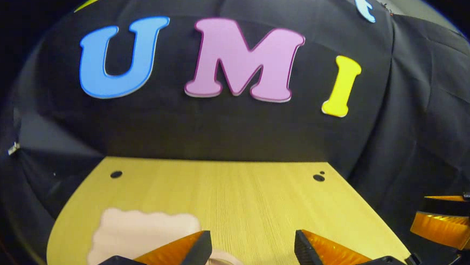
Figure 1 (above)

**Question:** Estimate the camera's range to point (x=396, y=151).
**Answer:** Approx. 65.1 cm

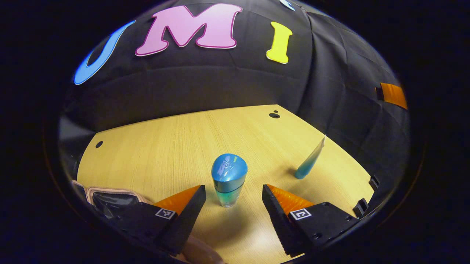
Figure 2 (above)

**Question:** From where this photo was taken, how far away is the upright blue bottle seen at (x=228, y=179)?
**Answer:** Approx. 10.0 cm

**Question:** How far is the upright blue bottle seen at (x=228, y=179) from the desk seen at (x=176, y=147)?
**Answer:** Approx. 28.7 cm

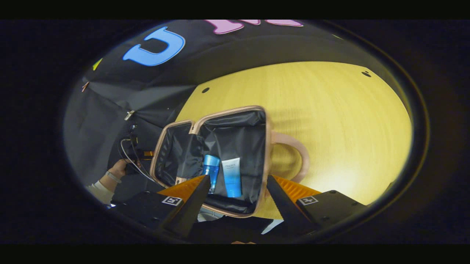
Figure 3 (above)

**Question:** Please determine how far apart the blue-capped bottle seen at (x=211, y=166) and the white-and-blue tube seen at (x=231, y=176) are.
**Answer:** Approx. 6.4 cm

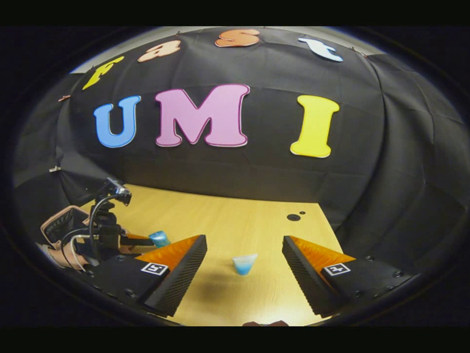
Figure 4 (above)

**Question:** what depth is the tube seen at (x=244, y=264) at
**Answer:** Approx. 26.9 cm

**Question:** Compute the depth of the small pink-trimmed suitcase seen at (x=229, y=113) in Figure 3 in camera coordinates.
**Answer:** Approx. 28.8 cm

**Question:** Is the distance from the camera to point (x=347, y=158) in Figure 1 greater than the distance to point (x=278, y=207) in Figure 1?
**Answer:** Yes

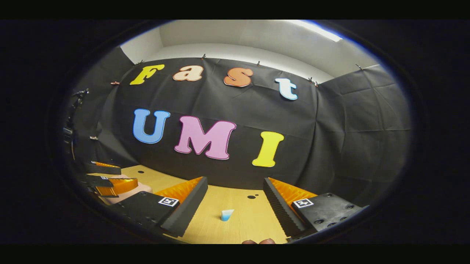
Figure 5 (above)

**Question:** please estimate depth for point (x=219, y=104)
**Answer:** Approx. 68.3 cm

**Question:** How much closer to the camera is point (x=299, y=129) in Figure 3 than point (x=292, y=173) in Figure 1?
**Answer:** 50.5 cm

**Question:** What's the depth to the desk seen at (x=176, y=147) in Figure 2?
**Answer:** Approx. 32.5 cm

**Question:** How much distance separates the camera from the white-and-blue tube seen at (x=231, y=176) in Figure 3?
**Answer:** Approx. 26.7 cm

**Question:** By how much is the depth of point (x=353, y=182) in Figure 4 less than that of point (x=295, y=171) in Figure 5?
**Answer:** 22.3 cm

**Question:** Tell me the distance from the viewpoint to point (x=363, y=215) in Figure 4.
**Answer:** Approx. 49.4 cm

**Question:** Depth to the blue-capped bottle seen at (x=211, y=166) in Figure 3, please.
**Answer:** Approx. 28.8 cm

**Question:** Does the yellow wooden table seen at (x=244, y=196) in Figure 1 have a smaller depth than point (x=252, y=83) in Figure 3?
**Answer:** No

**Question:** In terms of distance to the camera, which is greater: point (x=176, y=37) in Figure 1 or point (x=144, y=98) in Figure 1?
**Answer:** Point (x=144, y=98) in Figure 1

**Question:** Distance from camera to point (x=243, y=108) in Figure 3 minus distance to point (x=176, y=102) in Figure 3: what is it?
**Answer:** Approx. -39.9 cm

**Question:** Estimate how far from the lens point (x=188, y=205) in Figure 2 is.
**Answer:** Approx. 8.6 cm

